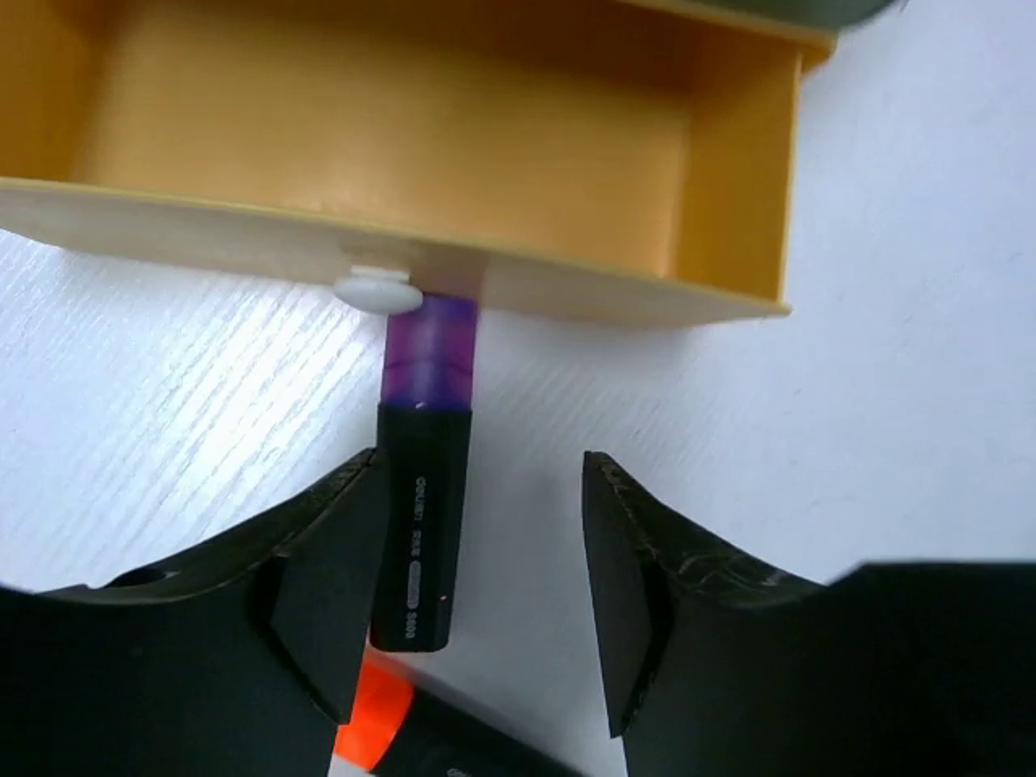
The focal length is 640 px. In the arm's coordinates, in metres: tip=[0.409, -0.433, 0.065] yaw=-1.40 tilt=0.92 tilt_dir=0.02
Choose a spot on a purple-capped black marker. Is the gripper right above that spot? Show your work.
Purple-capped black marker: pixel (424, 486)
Going straight down, the gripper lands at: (463, 454)
Offset right in the image ~ -0.011 m
Offset up in the image ~ -0.008 m
Image right, in the arm's axes = (cos(yaw), sin(yaw)) = (cos(-1.40), sin(-1.40)) = (0.170, -0.985)
Image up, in the arm's axes = (-sin(yaw), cos(yaw)) = (0.985, 0.170)
Move = offset right * image right + offset up * image up = -0.011 * (0.170, -0.985) + (-0.008) * (0.985, 0.170) = (-0.010, 0.009) m
New position = tip + move = (0.409, -0.433) + (-0.010, 0.009) = (0.399, -0.424) m
Length of the move = sqrt((-0.010)**2 + 0.009**2) = 0.013 m
Lined up (within 0.02 m)? 0.013 < 0.02, so yes
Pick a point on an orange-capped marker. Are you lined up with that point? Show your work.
Orange-capped marker: pixel (376, 721)
Going straight down, the gripper lands at: (463, 454)
Offset right in the image ~ -0.024 m
Offset up in the image ~ -0.075 m
Image right, in the arm's axes = (cos(yaw), sin(yaw)) = (cos(-1.40), sin(-1.40)) = (0.170, -0.985)
Image up, in the arm's axes = (-sin(yaw), cos(yaw)) = (0.985, 0.170)
Move = offset right * image right + offset up * image up = -0.024 * (0.170, -0.985) + (-0.075) * (0.985, 0.170) = (-0.078, 0.011) m
New position = tip + move = (0.409, -0.433) + (-0.078, 0.011) = (0.331, -0.422) m
Length of the move = sqrt((-0.078)**2 + 0.011**2) = 0.079 m
Lined up (within 0.02 m)? 0.079 >= 0.02, so no
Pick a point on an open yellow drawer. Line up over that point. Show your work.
Open yellow drawer: pixel (437, 146)
Going straight down, the gripper lands at: (463, 454)
Offset right in the image ~ -0.007 m
Offset up in the image ~ 0.094 m
Image right, in the arm's axes = (cos(yaw), sin(yaw)) = (cos(-1.40), sin(-1.40)) = (0.170, -0.985)
Image up, in the arm's axes = (-sin(yaw), cos(yaw)) = (0.985, 0.170)
Move = offset right * image right + offset up * image up = -0.007 * (0.170, -0.985) + 0.094 * (0.985, 0.170) = (0.091, 0.023) m
New position = tip + move = (0.409, -0.433) + (0.091, 0.023) = (0.500, -0.410) m
Length of the move = sqrt(0.091**2 + 0.023**2) = 0.094 m
Lined up before the move (within 0.02 m)? 0.094 >= 0.02, so no
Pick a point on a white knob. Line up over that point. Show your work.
White knob: pixel (377, 292)
Going straight down, the gripper lands at: (463, 454)
Offset right in the image ~ -0.024 m
Offset up in the image ~ 0.041 m
Image right, in the arm's axes = (cos(yaw), sin(yaw)) = (cos(-1.40), sin(-1.40)) = (0.170, -0.985)
Image up, in the arm's axes = (-sin(yaw), cos(yaw)) = (0.985, 0.170)
Move = offset right * image right + offset up * image up = -0.024 * (0.170, -0.985) + 0.041 * (0.985, 0.170) = (0.036, 0.031) m
New position = tip + move = (0.409, -0.433) + (0.036, 0.031) = (0.445, -0.402) m
Length of the move = sqrt(0.036**2 + 0.031**2) = 0.048 m
Lined up before the move (within 0.02 m)? 0.048 >= 0.02, so no
